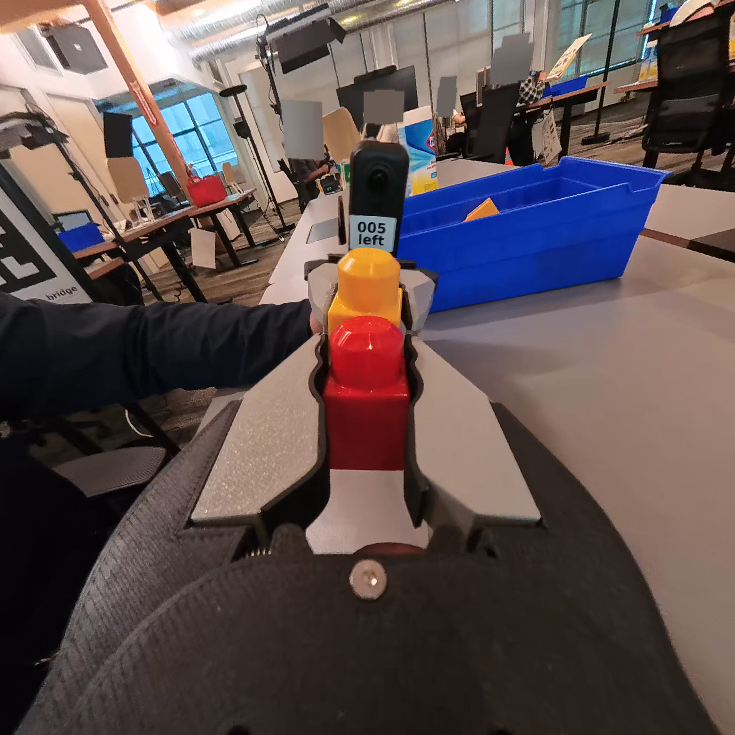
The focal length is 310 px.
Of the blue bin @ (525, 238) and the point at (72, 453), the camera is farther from the point at (72, 453).
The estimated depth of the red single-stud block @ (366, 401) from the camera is 4 inches.
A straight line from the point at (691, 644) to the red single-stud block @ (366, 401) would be 7 inches long.
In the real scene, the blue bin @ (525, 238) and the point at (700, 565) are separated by 11 inches, point to point.
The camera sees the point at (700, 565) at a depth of 6 inches.
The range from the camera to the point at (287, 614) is 2 inches.
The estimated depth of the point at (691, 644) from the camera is 5 inches.
